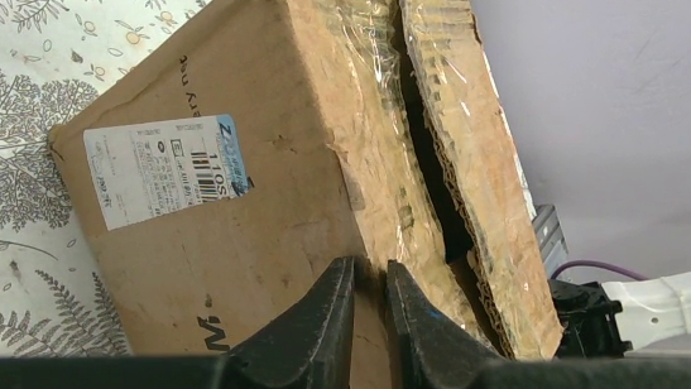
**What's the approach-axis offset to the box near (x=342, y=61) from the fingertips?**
Estimated 4.3 cm.

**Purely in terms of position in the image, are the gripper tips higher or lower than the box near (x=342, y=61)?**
In the image, the gripper tips appear lower than the box near (x=342, y=61).

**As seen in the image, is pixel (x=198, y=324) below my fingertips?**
Yes.

